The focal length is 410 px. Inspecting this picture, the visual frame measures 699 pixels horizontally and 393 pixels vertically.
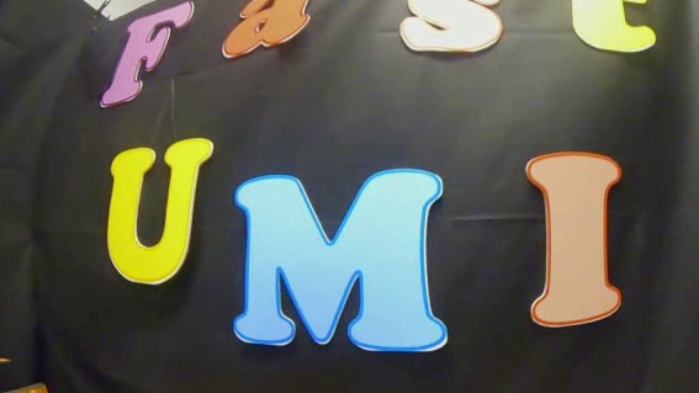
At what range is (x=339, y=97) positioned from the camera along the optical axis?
70.6 cm

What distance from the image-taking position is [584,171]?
0.549m

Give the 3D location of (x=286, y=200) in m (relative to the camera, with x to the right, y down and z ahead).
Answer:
(-0.108, 0.005, 0.665)

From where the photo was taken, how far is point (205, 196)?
731mm

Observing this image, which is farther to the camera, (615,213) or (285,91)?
(285,91)

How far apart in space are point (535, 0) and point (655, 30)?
10.67 inches

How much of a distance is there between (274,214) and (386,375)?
0.347 meters

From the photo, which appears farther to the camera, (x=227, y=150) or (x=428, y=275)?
(x=227, y=150)

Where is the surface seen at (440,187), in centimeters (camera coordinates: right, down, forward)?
(14.2, -1.5, 60.8)

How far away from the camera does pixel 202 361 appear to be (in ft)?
2.241

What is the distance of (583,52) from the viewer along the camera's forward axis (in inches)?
24.27

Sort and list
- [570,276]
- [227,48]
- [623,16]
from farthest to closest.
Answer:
[227,48], [623,16], [570,276]

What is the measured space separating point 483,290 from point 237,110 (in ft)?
1.967

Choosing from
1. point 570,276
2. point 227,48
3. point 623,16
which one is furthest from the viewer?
point 227,48

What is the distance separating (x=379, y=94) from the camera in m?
0.689

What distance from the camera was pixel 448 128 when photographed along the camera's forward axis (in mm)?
639

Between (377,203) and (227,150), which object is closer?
(377,203)

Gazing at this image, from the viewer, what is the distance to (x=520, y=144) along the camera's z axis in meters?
0.595

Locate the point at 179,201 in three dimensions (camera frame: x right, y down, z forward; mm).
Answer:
(-351, 1, 743)

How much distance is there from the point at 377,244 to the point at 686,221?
0.524 meters

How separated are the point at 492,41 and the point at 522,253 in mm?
457

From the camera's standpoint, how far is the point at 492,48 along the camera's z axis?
0.667 metres

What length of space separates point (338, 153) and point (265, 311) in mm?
319
